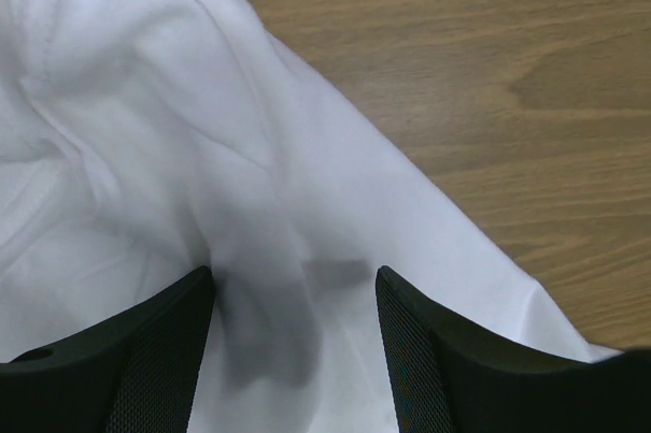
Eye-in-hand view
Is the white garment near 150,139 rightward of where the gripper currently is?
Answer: no
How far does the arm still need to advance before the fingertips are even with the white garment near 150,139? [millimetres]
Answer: Approximately 24 millimetres.
